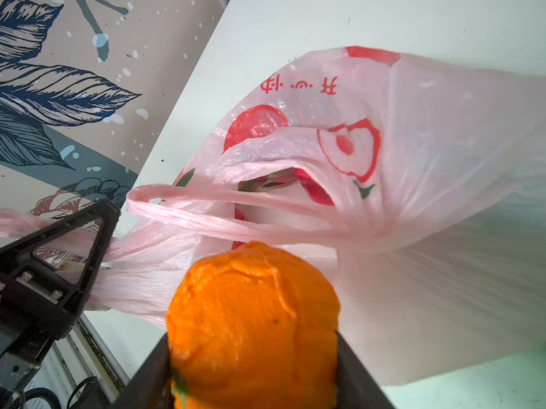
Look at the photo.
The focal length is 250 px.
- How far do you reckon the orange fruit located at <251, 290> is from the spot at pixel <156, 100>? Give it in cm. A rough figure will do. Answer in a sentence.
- The distance from the orange fruit located at <251, 290> to the spot at pixel <156, 100> is 57 cm.
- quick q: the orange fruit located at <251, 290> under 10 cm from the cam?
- Yes
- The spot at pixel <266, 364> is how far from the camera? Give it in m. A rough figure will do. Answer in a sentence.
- From the lens, the spot at pixel <266, 364> is about 0.07 m away.
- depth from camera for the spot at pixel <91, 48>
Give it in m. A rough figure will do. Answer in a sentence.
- The spot at pixel <91, 48> has a depth from the camera of 0.40 m.
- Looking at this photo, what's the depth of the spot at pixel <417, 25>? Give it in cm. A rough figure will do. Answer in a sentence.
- In this image, the depth of the spot at pixel <417, 25> is roughly 32 cm.
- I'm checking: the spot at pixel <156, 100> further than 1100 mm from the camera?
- No
